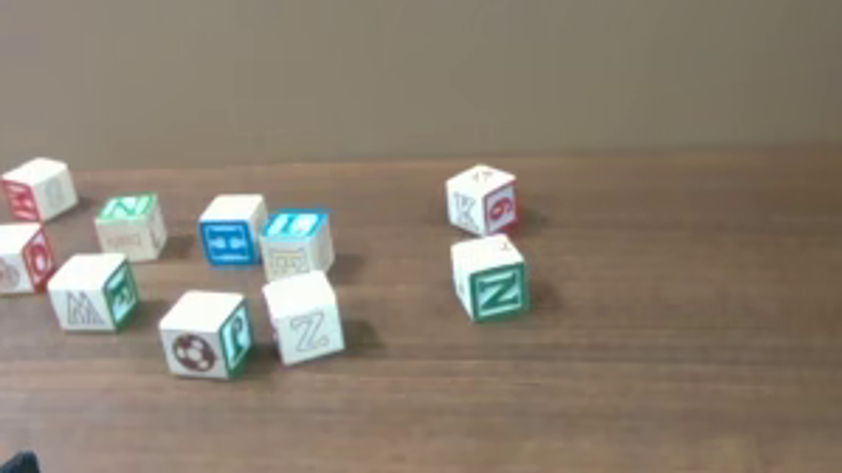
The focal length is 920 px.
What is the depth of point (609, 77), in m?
0.614
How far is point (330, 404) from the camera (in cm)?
40.5
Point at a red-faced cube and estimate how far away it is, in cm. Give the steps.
Pixel: (480, 192)
Edges: (447, 204), (518, 197)
Span in pixels = sqrt((518 - 447)^2 + (204 - 197)^2) = 71 px
True span ≈ 4.1 cm
Distance from the camera = focal length * true span / span in pixels = 920 * 4.1 / 71 = 53.1 cm
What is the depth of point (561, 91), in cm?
62.1
